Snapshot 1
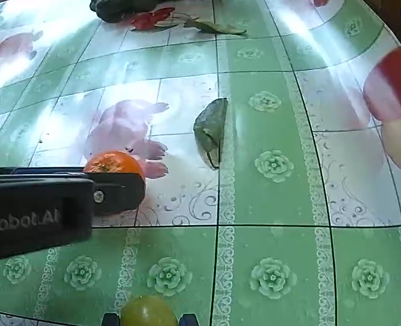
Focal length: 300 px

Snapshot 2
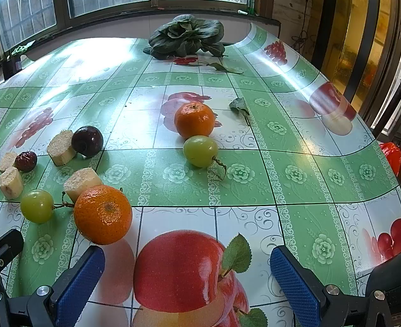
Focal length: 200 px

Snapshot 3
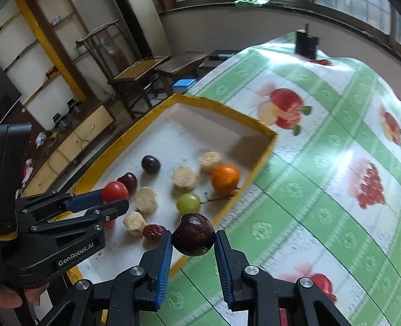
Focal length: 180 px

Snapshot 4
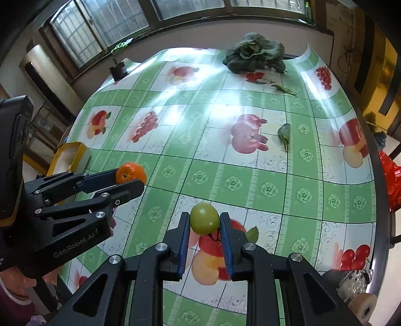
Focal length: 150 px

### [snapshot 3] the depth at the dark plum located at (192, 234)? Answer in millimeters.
About 106 mm

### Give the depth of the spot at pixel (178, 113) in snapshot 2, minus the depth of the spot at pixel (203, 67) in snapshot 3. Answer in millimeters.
-907 mm

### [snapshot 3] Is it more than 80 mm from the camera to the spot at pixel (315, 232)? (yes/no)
Yes

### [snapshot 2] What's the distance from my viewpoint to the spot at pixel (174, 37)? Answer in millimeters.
About 327 mm

